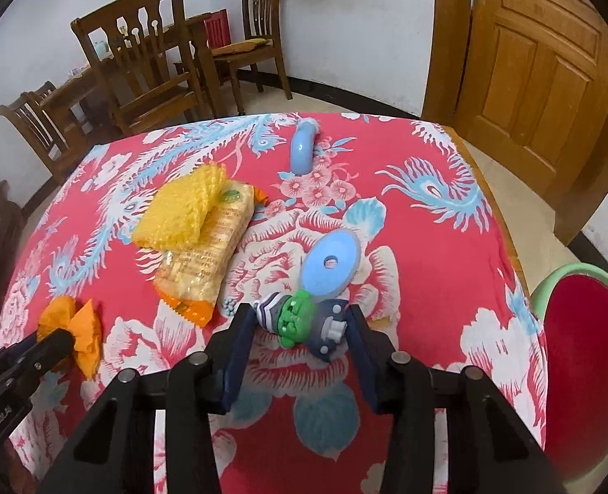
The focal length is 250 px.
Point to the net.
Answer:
(180, 208)

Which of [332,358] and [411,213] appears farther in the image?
[411,213]

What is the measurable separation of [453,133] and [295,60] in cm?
161.6

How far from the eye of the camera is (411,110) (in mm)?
1084

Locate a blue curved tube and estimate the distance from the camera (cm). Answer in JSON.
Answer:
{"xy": [303, 147], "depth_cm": 19.1}

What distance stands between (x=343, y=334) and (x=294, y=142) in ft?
0.496

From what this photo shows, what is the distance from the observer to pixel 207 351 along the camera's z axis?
8.0cm

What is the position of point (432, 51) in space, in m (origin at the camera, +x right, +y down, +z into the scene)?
(0.564, -0.852, 0.739)

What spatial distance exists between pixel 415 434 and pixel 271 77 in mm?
2099

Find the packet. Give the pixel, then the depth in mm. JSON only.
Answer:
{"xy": [208, 245], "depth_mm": 138}

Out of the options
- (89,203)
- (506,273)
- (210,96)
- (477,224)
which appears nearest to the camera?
(506,273)

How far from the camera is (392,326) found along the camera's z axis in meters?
0.124

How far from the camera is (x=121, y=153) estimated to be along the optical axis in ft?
0.894

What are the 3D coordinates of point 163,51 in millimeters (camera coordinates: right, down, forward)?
(-515, -723, 610)

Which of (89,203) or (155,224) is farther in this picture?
(89,203)

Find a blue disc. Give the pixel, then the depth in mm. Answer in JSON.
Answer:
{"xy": [331, 264], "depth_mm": 147}

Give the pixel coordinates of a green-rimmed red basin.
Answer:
[586, 344]

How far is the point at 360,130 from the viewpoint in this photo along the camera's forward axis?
0.236 meters

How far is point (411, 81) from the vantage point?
37.85 inches

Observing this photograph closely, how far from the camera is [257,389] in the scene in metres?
0.110

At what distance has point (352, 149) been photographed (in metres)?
0.215

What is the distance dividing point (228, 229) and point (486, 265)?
0.169 m
